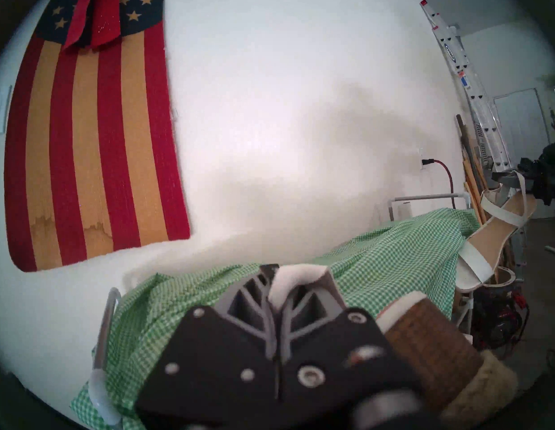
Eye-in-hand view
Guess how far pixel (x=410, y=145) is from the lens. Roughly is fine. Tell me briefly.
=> Pixel (x=410, y=145) appears at a camera distance of 99cm.
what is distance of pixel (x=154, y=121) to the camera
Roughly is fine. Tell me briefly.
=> The camera sees pixel (x=154, y=121) at a depth of 41cm.
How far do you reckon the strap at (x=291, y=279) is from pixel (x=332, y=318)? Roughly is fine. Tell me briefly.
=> Taking depth into account, the strap at (x=291, y=279) and pixel (x=332, y=318) are 3cm apart.
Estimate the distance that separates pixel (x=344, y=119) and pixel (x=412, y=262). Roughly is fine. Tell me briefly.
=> Taking depth into account, pixel (x=344, y=119) and pixel (x=412, y=262) are 57cm apart.
